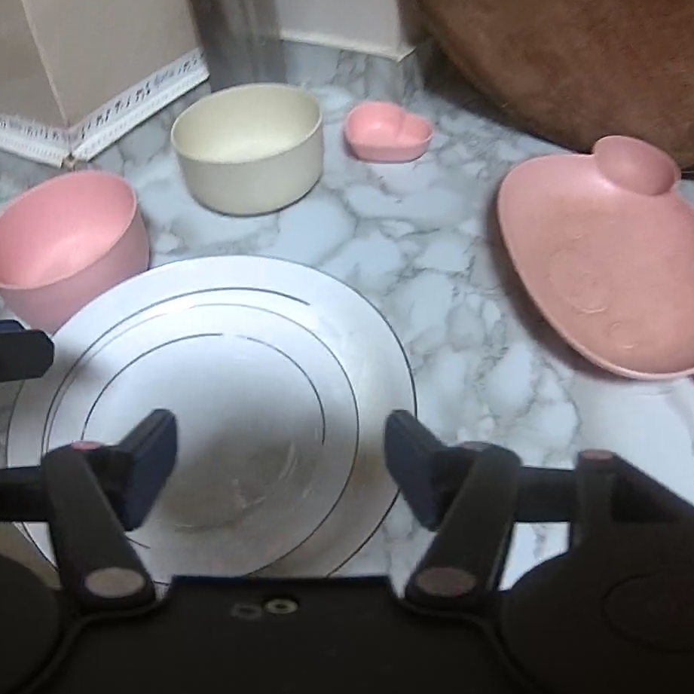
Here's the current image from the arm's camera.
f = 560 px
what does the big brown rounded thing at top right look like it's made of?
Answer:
Looks like wood
For a two-finger grasp, how wide is the small heart dish at pixel <386, 132> in centimeters?
Answer:
Approximately 7.4 cm.
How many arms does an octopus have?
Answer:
An octopus has eight arms.
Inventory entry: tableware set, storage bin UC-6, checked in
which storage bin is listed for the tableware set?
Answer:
UC-6
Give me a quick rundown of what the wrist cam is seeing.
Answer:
Several pieces of tableware are set out on a veined grey-and-white surface, including a round white item with dark curved lines, a cream bowl and some pink pieces. A cardboard-coloured box and a large brown rounded object sit at the back. Dark gripper parts fill the bottom of the frame.
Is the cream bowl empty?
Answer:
Yes, nothing is visible inside the cream bowl.
Estimate the real-world distance between the small heart dish at pixel <386, 132> and the pink animal plate at pixel <634, 273>. Measure in centimeters.
Answer:
Approximately 23.8 cm.
